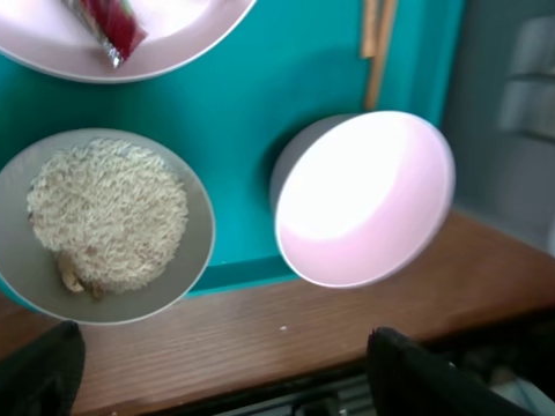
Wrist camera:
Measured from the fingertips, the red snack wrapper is 6 inches away.
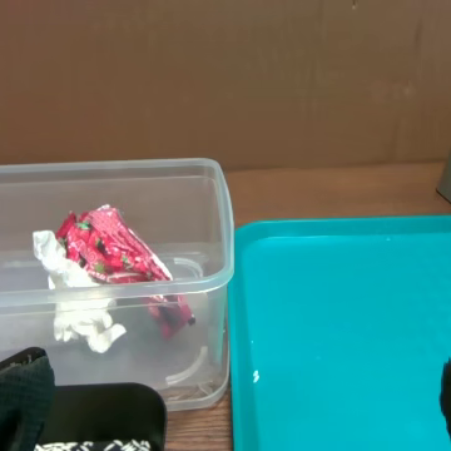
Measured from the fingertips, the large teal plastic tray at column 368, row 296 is 11 inches away.
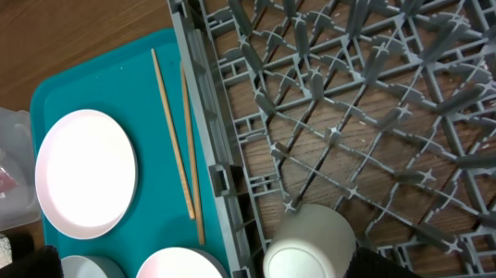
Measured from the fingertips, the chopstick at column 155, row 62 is 14 inches away.
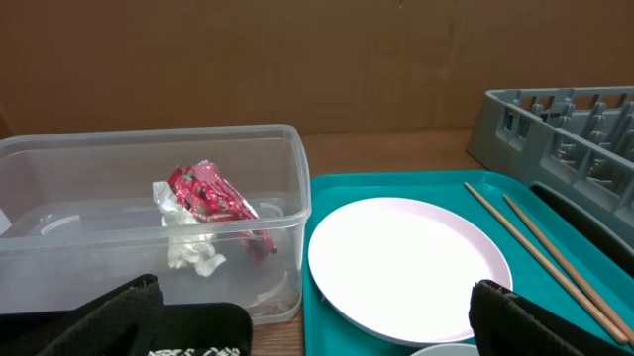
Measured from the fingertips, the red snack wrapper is 10 inches away.
